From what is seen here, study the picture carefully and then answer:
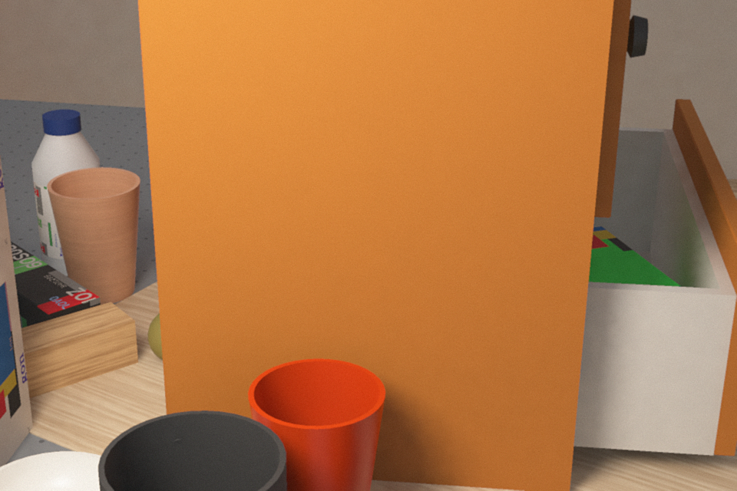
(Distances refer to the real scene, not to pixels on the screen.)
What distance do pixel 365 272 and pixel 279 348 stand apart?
0.072 m

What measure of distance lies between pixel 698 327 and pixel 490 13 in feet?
0.746

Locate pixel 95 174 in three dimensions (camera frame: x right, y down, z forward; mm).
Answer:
(-219, -57, 973)

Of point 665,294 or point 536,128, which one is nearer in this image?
point 536,128

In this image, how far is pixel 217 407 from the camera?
731mm

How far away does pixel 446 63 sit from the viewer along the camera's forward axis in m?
0.631

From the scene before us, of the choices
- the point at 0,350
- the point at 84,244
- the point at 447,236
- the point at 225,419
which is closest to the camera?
the point at 225,419

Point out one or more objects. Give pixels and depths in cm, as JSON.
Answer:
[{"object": "block", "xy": [77, 347], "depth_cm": 83.5}]

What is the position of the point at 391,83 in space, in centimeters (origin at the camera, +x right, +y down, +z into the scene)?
(1.2, -8.5, 63.8)

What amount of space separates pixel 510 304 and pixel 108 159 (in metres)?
0.693

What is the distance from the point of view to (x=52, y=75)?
3.675 meters

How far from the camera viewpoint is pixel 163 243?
2.265ft

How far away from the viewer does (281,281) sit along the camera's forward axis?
69.2 cm

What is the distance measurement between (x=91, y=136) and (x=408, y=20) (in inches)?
30.89

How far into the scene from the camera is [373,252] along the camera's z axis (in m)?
0.678

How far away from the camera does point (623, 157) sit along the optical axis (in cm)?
97.9

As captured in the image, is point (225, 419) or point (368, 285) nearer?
point (225, 419)

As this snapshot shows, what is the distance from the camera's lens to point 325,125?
65.1cm
